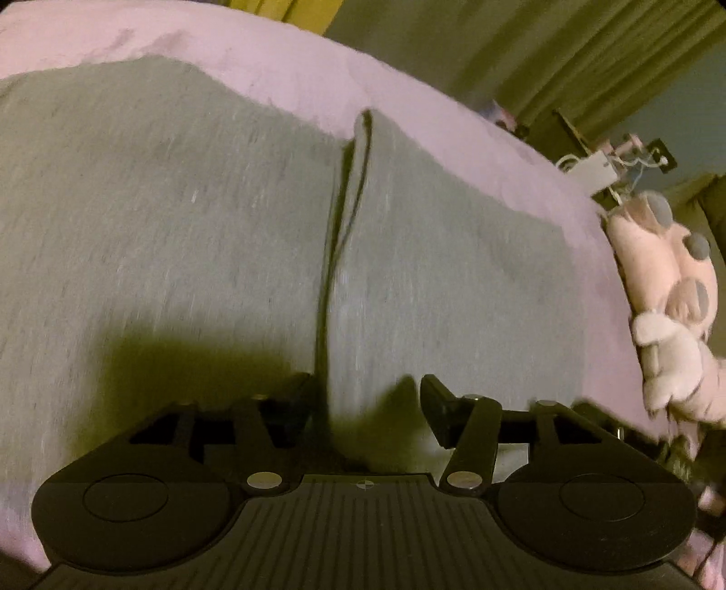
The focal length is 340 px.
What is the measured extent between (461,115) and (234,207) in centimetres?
40.0

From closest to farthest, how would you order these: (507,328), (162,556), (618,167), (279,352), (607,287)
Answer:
(162,556) → (279,352) → (507,328) → (607,287) → (618,167)

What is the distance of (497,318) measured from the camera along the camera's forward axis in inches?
8.47

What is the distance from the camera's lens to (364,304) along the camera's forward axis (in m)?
0.169

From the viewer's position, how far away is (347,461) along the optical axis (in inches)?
5.55

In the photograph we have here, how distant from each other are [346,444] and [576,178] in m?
1.299

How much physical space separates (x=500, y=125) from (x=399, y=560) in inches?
46.54

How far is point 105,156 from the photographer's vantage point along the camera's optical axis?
0.126 m

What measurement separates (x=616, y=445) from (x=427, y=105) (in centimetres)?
42.4

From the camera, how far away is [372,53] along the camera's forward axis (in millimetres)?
875

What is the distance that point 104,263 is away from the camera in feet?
0.406

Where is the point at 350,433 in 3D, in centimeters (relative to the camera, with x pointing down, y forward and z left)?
(5.7, 14.3, 0.6)

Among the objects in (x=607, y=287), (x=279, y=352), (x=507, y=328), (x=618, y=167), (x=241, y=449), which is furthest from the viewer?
(x=618, y=167)

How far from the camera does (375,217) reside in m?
0.187

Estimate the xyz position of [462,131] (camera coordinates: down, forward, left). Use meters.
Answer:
(-0.228, 0.390, -0.127)

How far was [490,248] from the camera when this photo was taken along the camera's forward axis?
0.766 ft

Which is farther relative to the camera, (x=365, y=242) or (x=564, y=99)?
(x=564, y=99)

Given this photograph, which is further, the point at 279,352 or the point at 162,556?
the point at 279,352

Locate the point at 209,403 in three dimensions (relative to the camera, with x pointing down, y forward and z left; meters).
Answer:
(0.043, 0.133, 0.068)

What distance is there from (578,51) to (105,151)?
148.0cm

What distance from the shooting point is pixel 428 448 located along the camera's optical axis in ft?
0.515

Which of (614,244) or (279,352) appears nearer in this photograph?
(279,352)

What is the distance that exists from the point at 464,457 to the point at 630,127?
6.152 feet
